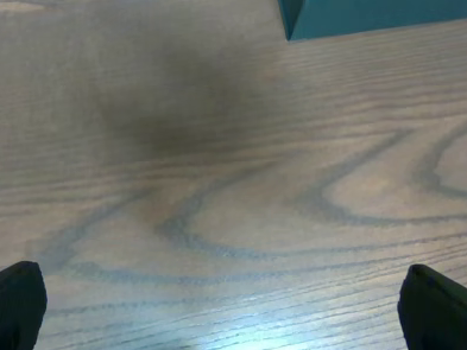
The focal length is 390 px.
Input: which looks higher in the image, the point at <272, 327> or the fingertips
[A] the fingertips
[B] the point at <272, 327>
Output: A
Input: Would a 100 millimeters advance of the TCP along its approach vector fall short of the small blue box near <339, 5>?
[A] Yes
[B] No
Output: A
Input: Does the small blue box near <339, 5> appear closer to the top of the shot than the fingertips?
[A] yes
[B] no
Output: A
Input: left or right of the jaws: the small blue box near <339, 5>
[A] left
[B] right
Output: B
